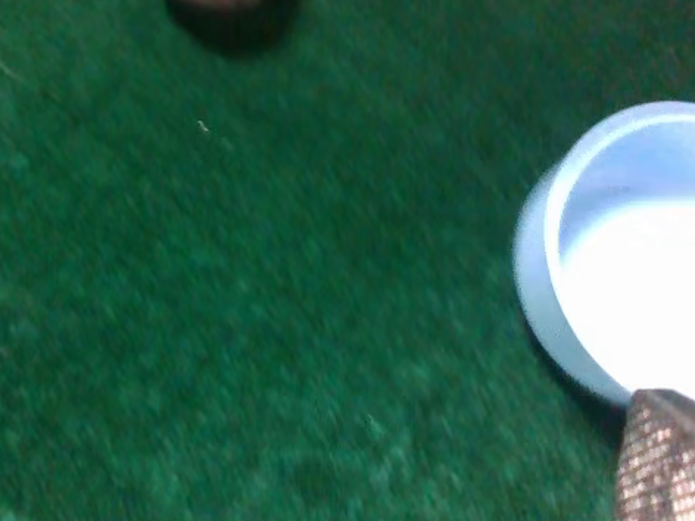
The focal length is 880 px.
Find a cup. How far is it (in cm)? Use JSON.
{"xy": [617, 252], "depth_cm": 38.2}
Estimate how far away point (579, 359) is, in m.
0.33
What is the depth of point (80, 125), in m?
0.37
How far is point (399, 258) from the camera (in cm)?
37.6
